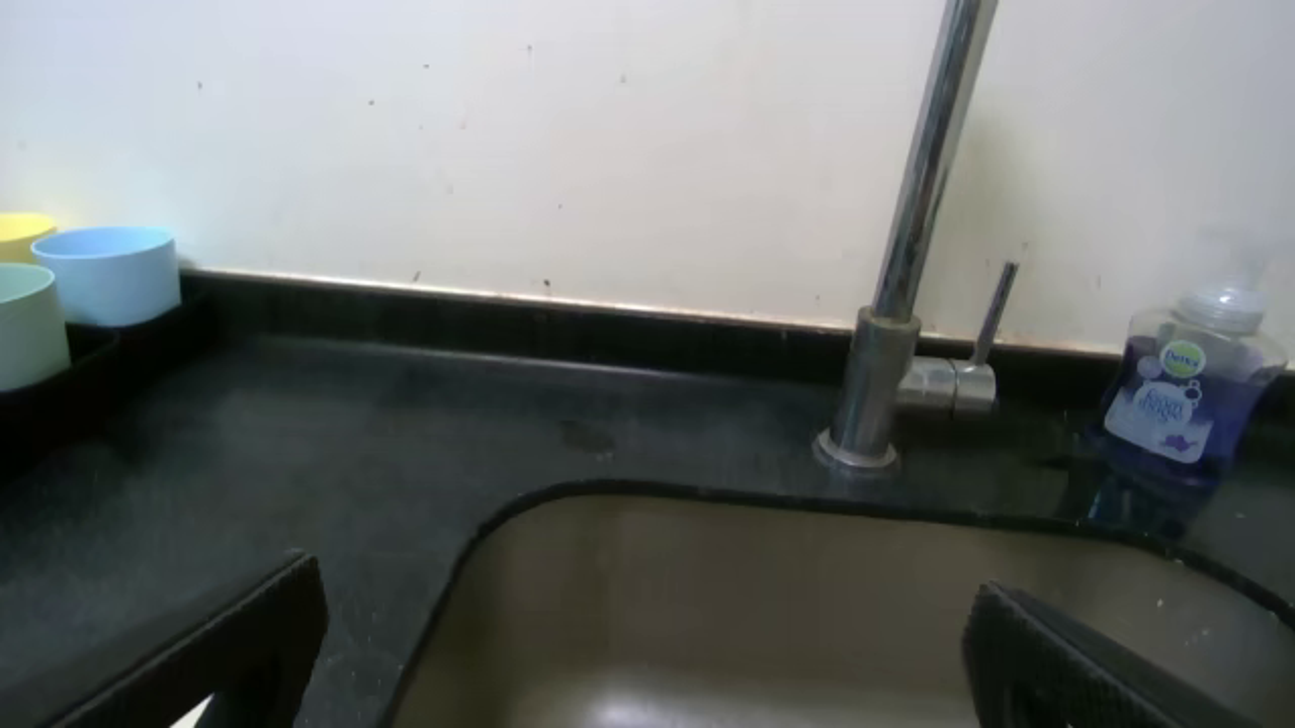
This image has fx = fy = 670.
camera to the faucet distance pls Maybe 39.0 cm.
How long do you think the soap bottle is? Roughly 13.6 cm at its longest.
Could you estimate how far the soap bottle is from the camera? I'd estimate 40.3 cm.
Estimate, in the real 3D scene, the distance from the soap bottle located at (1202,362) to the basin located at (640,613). My estimate is 38.0 cm.
